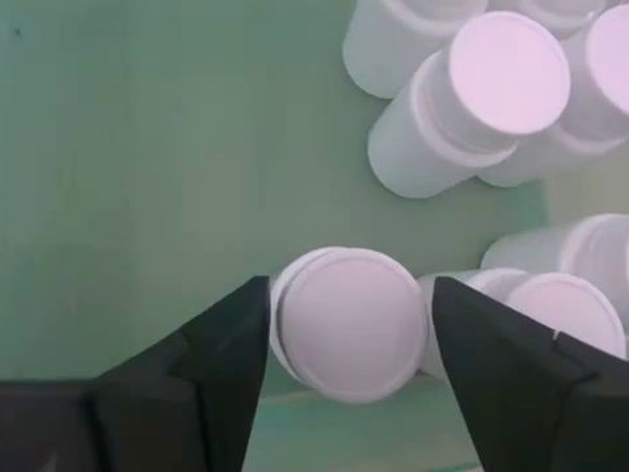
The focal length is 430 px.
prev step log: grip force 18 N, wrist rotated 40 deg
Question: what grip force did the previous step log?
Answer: The previous step logged a grip force of 18 N.

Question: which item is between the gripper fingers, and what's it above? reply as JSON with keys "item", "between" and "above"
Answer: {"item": "white capped bottle", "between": "black gripper fingers", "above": "green surface"}

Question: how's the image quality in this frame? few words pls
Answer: Soft and slightly blurry

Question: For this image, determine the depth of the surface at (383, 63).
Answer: The depth is 15.6 cm.

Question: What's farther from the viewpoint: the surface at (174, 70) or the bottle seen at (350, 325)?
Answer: The farther one is the surface at (174, 70).

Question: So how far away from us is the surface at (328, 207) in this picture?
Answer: It's about 17.2 cm away.

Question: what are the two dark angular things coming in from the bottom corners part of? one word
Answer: Gripper

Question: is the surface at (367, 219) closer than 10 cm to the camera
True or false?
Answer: False

